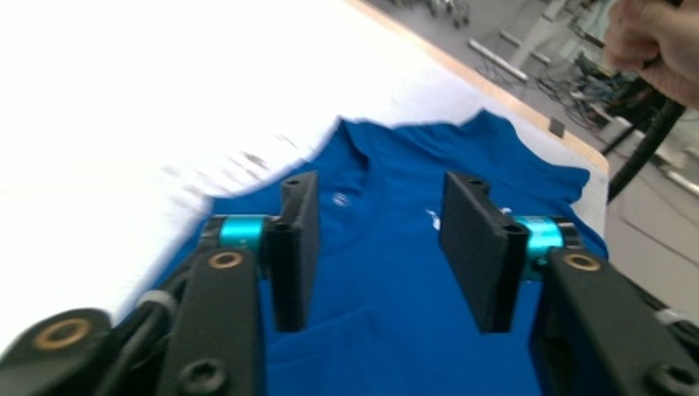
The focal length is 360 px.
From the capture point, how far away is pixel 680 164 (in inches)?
88.12

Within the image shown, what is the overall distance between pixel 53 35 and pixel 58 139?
0.359 ft

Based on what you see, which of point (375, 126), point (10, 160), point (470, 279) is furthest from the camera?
point (375, 126)

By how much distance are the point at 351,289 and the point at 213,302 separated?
0.137 metres

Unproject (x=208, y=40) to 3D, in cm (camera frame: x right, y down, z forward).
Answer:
(-12.4, -13.8, 31.2)

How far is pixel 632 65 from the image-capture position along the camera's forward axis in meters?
0.312

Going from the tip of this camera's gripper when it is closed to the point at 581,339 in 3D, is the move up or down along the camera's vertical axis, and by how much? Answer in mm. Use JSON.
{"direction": "down", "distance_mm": 21}

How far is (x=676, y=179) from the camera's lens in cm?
211.0

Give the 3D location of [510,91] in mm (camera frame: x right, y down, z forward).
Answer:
(1019, -676, 2263)

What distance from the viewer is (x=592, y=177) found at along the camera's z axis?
384mm

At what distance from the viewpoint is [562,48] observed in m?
3.261

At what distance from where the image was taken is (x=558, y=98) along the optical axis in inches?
97.72

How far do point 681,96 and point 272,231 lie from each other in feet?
1.235

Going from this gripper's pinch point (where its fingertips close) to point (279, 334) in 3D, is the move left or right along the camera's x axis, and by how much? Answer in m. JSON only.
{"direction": "left", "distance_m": 0.042}

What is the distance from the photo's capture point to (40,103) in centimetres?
20.9

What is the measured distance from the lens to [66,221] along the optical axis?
0.553ft

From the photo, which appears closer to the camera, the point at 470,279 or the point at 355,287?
the point at 470,279

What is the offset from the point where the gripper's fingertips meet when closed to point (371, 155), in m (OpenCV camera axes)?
(0.006, -0.032, 0.149)

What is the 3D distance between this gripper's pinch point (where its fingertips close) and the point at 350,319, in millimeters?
92

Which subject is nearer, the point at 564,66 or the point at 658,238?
the point at 658,238

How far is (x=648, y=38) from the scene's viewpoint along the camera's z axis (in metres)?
0.286

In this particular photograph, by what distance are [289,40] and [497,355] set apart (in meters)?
0.330

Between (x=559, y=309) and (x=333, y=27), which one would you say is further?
(x=333, y=27)

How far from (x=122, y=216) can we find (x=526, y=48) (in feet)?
9.370

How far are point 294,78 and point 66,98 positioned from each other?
165 mm

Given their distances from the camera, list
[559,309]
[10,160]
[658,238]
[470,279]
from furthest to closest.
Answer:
[658,238]
[10,160]
[470,279]
[559,309]

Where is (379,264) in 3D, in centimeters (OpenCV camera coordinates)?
(1.8, 3.9, 20.9)
